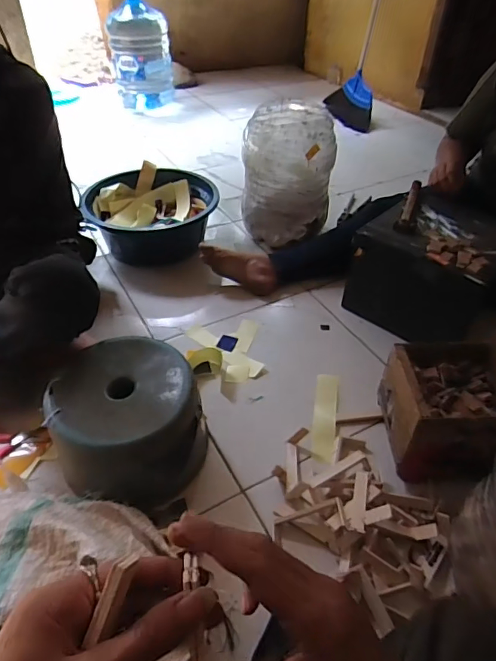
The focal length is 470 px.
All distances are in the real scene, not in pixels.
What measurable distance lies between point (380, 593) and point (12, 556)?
0.48m

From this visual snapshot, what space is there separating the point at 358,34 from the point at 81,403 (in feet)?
6.83

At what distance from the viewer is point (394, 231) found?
0.94m

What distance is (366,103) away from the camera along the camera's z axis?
6.143 ft

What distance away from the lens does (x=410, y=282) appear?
2.958 ft

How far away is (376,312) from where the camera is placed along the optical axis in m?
0.98

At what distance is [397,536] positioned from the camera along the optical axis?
28.51 inches

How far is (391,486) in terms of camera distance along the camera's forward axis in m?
0.79

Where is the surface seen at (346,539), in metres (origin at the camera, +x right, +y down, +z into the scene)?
(0.145, 0.305, 0.685)

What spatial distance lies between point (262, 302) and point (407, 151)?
0.95m

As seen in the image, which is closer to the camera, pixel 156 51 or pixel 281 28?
pixel 156 51

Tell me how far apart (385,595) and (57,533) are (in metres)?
0.46

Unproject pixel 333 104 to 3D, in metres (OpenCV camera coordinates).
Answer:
(0.364, -0.964, 2.002)

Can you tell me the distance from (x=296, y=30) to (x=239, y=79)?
0.36 metres

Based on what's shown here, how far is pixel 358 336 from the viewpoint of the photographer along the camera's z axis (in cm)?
100.2

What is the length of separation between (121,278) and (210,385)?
41.7cm

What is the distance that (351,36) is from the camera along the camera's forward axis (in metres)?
2.09

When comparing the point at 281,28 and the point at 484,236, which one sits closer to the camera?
the point at 484,236

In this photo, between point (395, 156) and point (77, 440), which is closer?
point (77, 440)

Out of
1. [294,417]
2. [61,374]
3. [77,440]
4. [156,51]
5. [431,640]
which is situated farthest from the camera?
[156,51]

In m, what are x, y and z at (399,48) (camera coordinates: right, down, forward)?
(0.602, -1.121, 1.860)

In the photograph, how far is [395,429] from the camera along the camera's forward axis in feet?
2.52

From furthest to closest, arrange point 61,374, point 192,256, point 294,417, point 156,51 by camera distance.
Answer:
1. point 156,51
2. point 192,256
3. point 294,417
4. point 61,374
